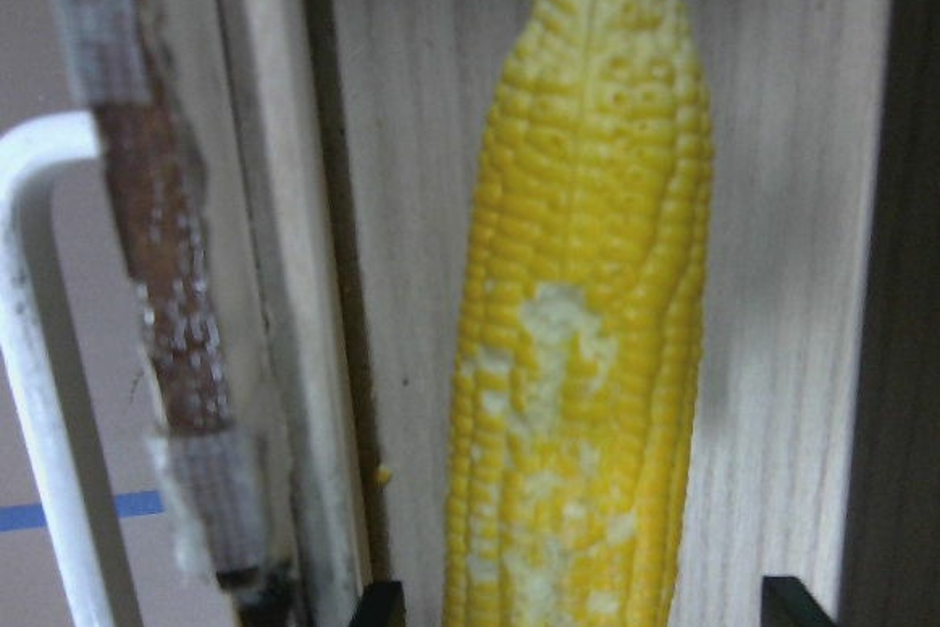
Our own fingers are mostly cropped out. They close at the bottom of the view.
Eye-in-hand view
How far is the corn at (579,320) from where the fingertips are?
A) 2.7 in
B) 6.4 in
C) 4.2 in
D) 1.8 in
A) 2.7 in
